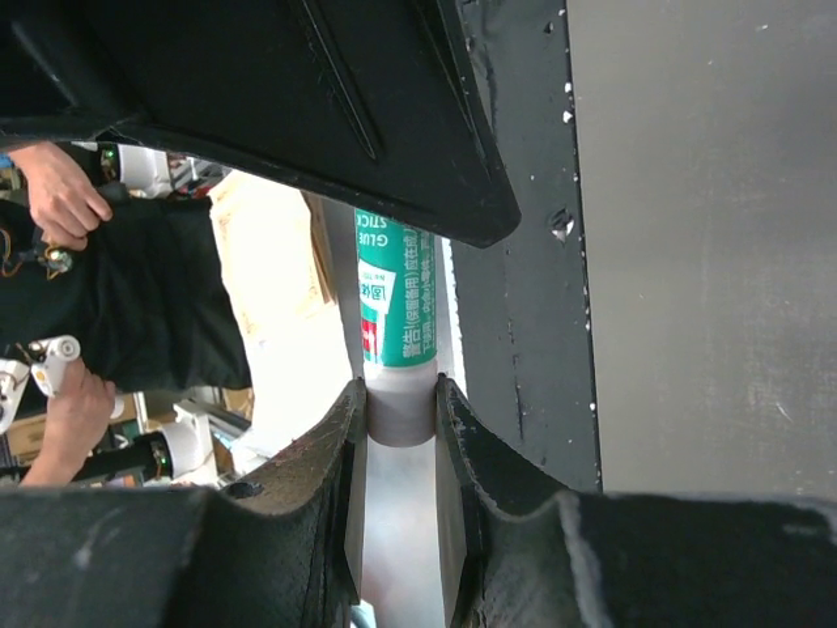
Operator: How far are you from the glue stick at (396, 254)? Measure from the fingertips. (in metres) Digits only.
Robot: 0.045
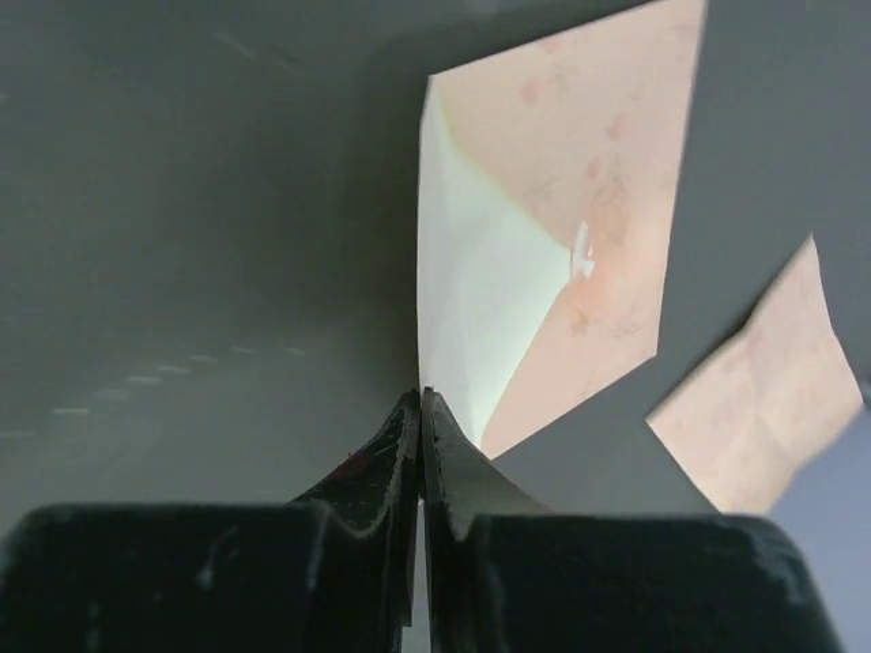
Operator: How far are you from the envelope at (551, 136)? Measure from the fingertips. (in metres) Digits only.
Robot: 0.099
